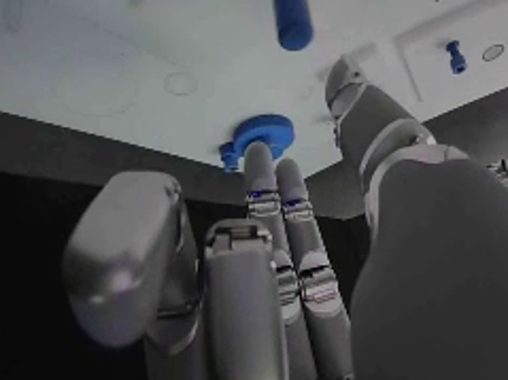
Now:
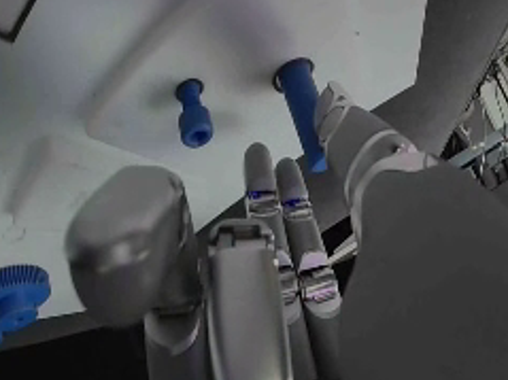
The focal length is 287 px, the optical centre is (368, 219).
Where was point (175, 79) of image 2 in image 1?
[448, 38]
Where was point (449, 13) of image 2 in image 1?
out of view
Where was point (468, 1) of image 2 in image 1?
out of view
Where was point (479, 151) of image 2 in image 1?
out of view
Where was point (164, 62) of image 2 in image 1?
[449, 29]
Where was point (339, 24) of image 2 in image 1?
out of view
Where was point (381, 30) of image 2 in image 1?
out of view
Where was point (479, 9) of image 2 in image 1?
out of view
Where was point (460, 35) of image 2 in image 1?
out of view
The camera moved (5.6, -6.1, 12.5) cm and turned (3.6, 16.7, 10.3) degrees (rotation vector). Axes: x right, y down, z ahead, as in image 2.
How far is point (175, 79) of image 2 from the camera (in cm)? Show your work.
Same point in image 1: (448, 38)
Lens distortion: too large to triangulate
Depth by eye ≈ 9.1 cm
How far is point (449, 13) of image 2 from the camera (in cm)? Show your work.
Same point in image 1: out of view, so can't triangulate
Depth by eye ≈ 16.9 cm
